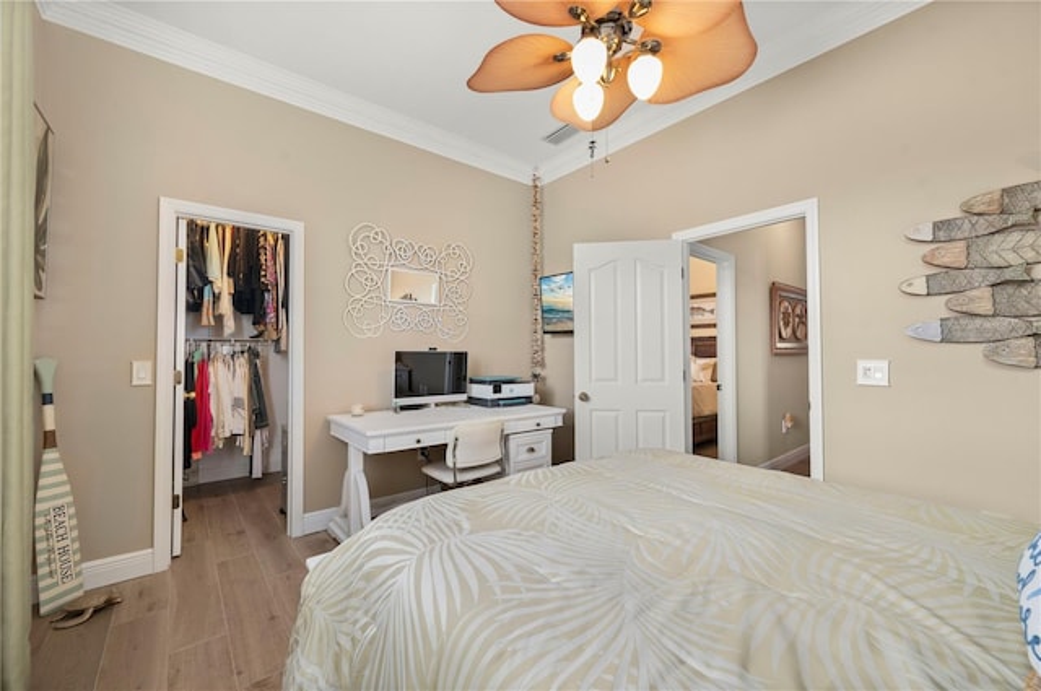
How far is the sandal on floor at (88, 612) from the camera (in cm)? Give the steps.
Edges: (51, 625), (121, 596)
Actual size ≈ 33.5 cm
Size in pixels = √((121 - 51)² + (625 - 596)²) = 76 px
Focal length ≈ 420 px
Distance = focal length × actual size / size in pixels = 420 × 33.5 / 76 = 185.1 cm
